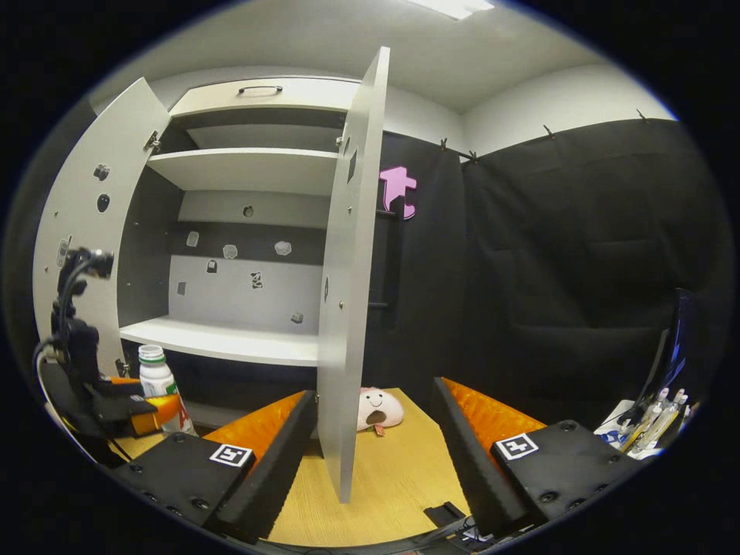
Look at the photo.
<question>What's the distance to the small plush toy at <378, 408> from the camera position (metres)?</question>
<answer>0.641 metres.</answer>
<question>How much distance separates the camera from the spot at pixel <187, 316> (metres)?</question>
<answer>0.609 metres.</answer>
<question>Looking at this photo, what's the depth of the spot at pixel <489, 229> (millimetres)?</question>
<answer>1054 millimetres.</answer>
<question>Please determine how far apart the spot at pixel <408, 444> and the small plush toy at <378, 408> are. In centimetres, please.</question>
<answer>16.3 centimetres.</answer>
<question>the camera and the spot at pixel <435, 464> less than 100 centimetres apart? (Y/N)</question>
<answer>Y.</answer>
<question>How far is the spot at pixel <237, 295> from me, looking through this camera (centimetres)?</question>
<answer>66.4 centimetres.</answer>
